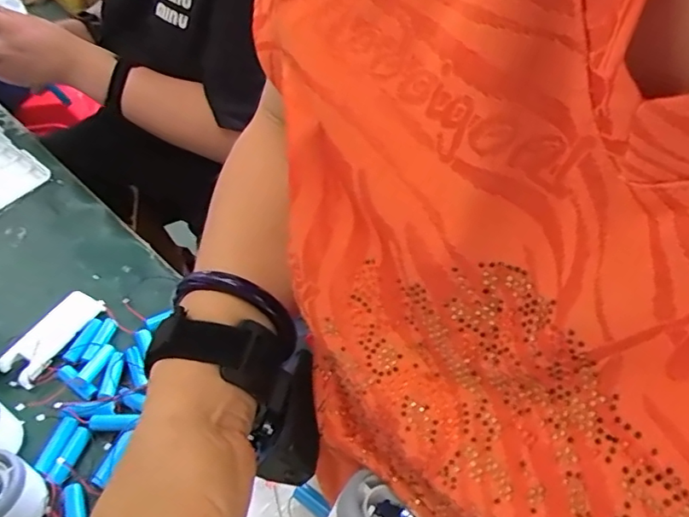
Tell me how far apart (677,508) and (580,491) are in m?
0.027

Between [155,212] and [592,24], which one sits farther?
[155,212]

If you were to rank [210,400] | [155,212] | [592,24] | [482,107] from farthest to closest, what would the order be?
1. [155,212]
2. [210,400]
3. [482,107]
4. [592,24]

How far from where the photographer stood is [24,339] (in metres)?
0.536

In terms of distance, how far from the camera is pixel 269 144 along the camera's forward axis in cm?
34.5

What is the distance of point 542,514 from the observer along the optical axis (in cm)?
17.0

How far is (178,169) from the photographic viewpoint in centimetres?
101.9

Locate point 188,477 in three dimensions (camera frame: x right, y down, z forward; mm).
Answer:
(-61, 85, 215)

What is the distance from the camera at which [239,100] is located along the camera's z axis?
779mm

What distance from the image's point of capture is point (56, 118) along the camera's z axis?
148.9 cm

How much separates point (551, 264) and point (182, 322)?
0.173 meters

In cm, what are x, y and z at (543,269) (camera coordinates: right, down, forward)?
(6.0, 0.3, 16.9)

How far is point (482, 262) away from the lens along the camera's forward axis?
180 mm

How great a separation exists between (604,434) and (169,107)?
867 mm

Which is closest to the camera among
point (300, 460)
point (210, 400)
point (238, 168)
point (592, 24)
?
point (592, 24)

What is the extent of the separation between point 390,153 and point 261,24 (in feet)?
0.503

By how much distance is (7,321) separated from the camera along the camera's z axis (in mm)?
593

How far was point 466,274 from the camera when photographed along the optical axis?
0.182m

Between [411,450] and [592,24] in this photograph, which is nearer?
[592,24]

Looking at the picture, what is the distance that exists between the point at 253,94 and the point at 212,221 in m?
0.518

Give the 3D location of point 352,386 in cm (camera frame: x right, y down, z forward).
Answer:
(0.3, 4.9, 21.1)

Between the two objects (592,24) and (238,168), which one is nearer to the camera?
(592,24)

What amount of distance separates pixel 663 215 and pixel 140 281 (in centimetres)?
54.9
